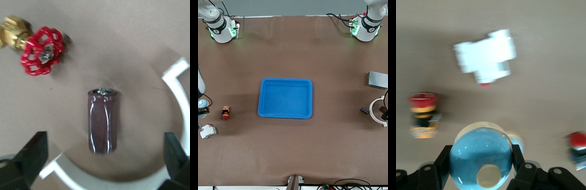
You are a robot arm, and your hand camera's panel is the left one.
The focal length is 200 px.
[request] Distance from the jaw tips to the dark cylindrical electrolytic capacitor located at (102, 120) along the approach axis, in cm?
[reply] about 3.7 cm
